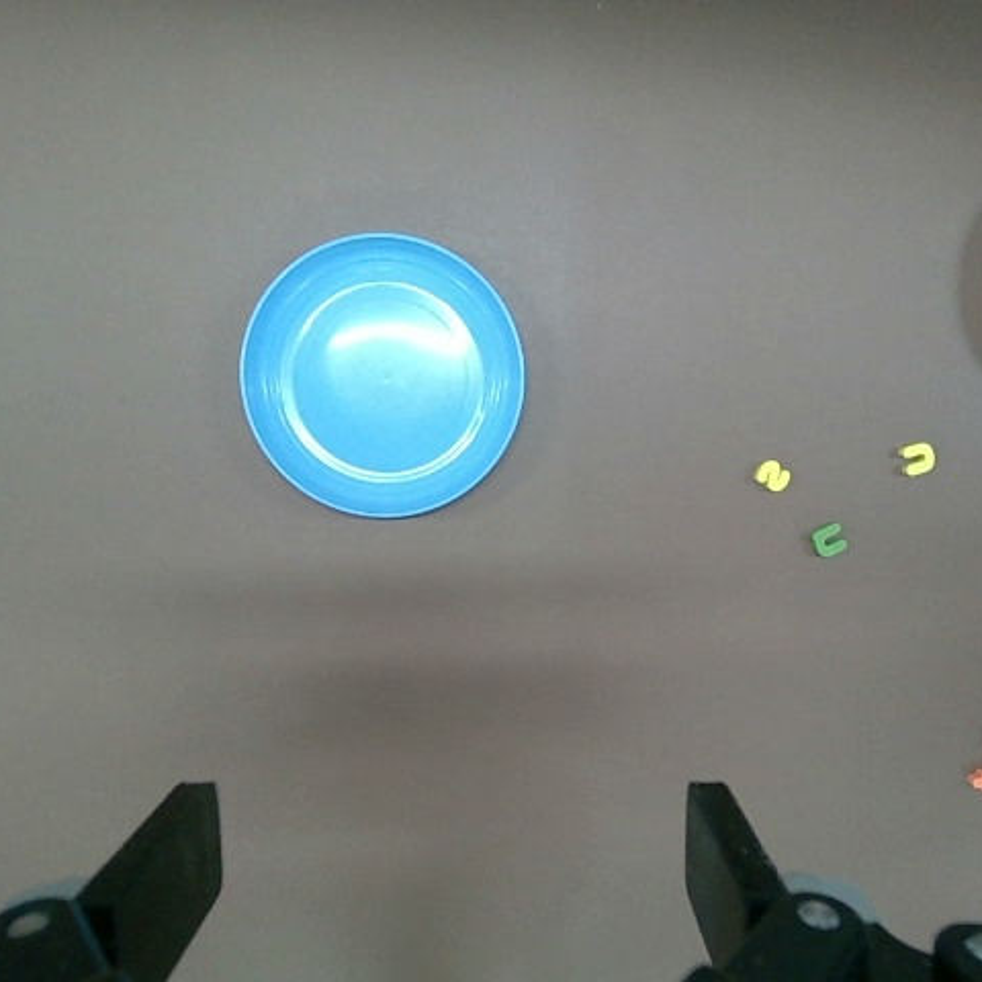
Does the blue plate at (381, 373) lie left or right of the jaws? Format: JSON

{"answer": "left"}

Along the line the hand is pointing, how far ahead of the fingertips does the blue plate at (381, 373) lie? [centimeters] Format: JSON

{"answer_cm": 42.0}

